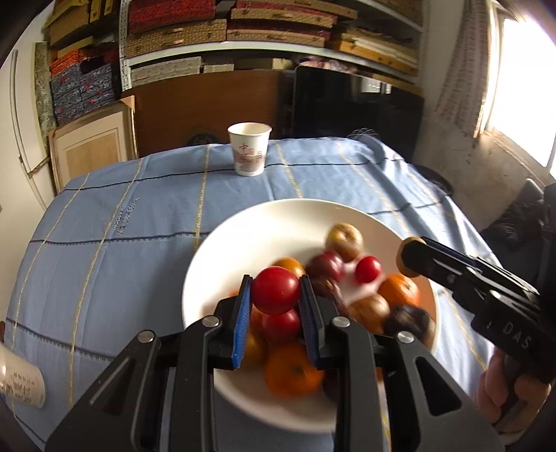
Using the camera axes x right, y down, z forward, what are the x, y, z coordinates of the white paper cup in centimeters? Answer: [-4.2, -13.2, 33.3]
